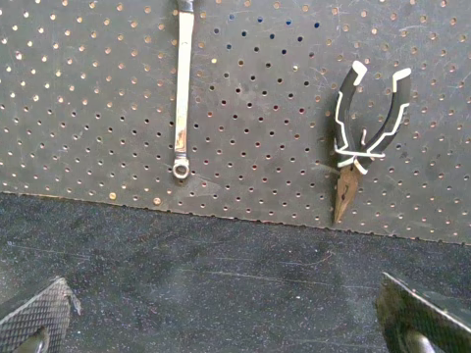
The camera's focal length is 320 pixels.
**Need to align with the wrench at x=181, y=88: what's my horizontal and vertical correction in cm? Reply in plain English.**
4.9 cm left and 1.3 cm up, roughly.

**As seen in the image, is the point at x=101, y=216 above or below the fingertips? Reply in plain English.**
The point at x=101, y=216 appears above the fingertips in the image.

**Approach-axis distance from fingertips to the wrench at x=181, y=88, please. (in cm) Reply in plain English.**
Around 24.5 cm to go.

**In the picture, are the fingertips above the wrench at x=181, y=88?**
No.

